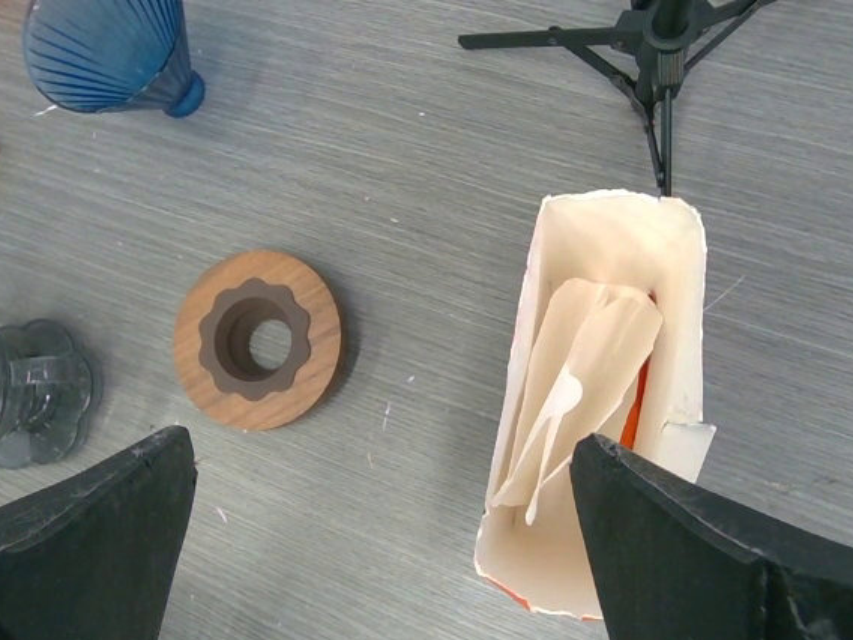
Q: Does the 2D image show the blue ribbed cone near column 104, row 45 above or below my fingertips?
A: above
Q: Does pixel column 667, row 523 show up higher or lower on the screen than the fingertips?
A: lower
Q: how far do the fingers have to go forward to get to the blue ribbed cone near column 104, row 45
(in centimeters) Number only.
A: 29.0
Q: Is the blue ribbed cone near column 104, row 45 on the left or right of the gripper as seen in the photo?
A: left
